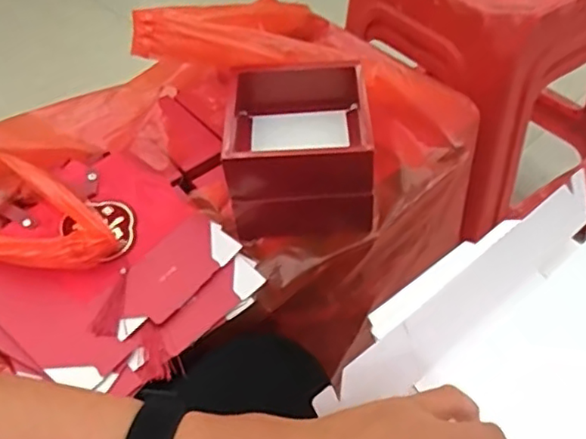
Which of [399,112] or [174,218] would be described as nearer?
[174,218]

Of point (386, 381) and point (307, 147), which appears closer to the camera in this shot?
point (386, 381)

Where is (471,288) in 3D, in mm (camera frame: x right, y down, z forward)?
(113, 44, 381)

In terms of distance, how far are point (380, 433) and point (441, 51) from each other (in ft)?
1.788

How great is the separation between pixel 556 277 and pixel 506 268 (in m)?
0.048

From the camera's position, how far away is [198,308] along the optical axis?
521mm

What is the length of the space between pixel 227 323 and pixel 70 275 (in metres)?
0.145

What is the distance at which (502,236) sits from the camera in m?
0.389

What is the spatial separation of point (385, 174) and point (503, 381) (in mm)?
285

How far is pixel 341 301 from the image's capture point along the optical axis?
0.617m

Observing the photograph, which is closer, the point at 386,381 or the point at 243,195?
the point at 386,381

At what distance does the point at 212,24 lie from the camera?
0.566 meters

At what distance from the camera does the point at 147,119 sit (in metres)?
0.645

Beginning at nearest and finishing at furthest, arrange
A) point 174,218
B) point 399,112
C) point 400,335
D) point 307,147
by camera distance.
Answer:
point 400,335 → point 307,147 → point 174,218 → point 399,112

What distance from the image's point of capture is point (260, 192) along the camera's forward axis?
546 millimetres

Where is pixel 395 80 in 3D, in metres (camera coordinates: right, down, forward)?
(0.108, -0.147, 0.633)

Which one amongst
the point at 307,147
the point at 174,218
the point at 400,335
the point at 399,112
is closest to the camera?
the point at 400,335

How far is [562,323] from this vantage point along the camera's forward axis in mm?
406

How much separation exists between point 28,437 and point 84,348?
22.7 centimetres

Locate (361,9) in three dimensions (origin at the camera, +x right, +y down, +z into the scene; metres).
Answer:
(0.093, -0.286, 0.814)

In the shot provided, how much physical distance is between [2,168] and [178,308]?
21.8 cm

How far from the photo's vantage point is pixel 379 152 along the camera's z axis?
0.632m

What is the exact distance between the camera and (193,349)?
0.505 meters
